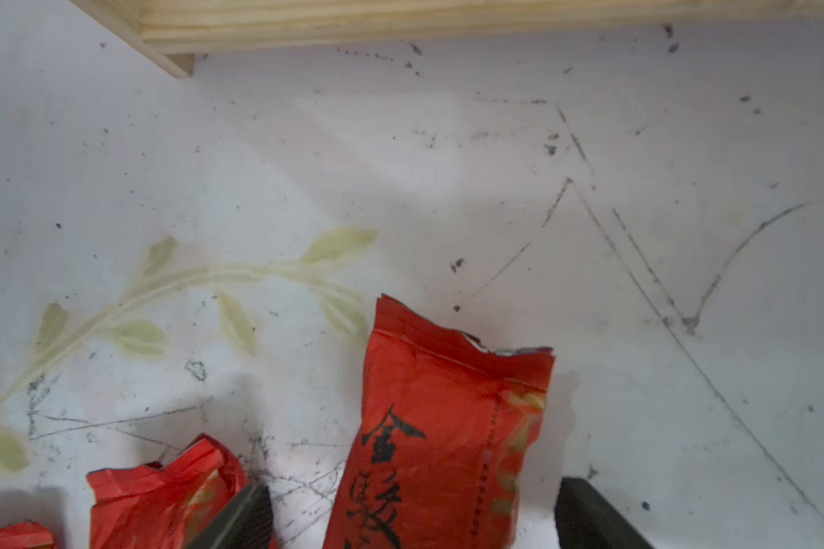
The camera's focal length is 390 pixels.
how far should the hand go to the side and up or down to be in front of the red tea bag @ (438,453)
7 millimetres right, 4 millimetres up
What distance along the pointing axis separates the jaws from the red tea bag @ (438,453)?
11 millimetres
